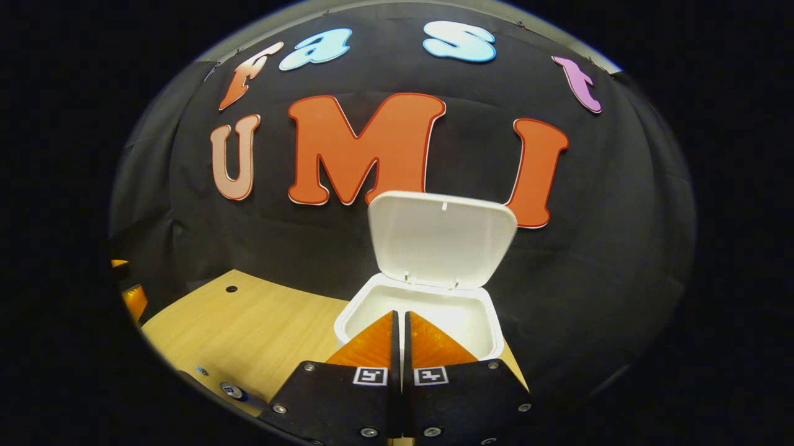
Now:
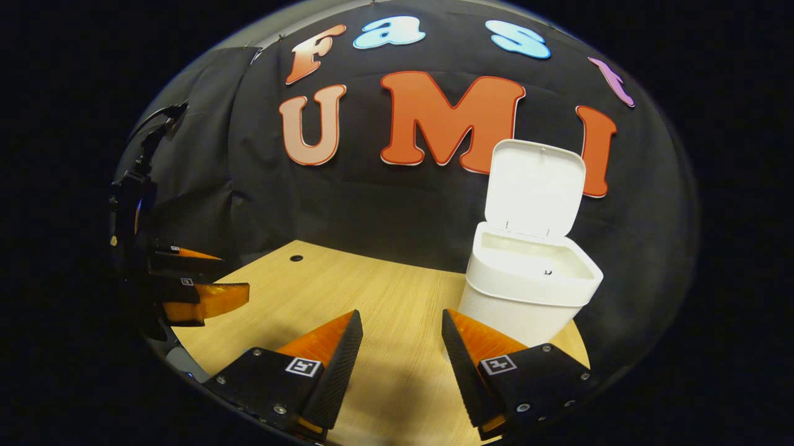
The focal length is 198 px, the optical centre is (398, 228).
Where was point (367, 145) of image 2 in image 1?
[280, 180]
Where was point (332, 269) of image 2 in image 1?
[260, 302]
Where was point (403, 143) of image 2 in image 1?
[307, 181]
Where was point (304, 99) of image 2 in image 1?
[228, 128]
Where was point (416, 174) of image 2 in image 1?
[326, 213]
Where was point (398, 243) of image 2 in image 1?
[317, 278]
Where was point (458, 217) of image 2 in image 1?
[368, 255]
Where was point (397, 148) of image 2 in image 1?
[302, 186]
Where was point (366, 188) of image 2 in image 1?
[280, 225]
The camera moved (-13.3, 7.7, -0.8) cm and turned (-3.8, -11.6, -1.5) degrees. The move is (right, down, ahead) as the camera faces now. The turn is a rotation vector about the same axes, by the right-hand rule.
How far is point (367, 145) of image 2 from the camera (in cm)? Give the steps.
Same point in image 1: (280, 180)
Lens distortion: too large to triangulate
Depth ≈ 47.9 cm
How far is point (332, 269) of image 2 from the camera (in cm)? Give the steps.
Same point in image 1: (260, 302)
Lens distortion: too large to triangulate
Depth ≈ 58.0 cm
